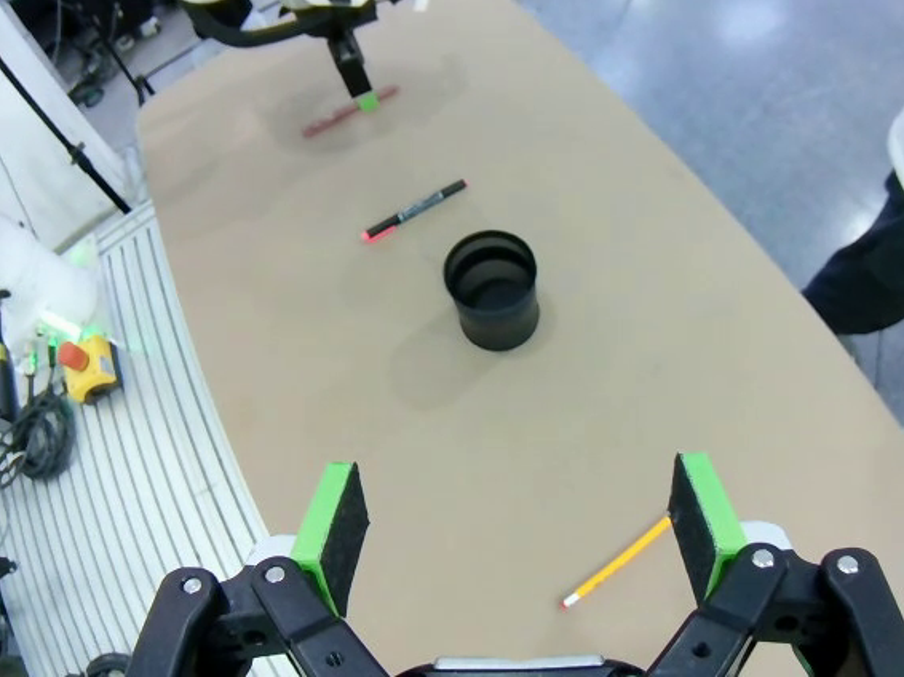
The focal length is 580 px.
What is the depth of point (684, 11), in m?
2.12
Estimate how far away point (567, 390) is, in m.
0.56
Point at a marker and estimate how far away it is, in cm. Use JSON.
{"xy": [382, 229], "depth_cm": 64.0}
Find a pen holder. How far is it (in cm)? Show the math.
Location: (492, 265)
Edges: (487, 230), (495, 350)
Span in pixels = √((495 - 487)² + (350 - 230)²) = 120 px
Actual span ≈ 11.7 cm
Depth = focal length · actual span / span in pixels = 580 · 11.7 / 120 = 56.5 cm
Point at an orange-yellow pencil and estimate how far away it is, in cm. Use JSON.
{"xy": [591, 585], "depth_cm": 47.7}
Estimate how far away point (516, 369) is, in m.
0.57
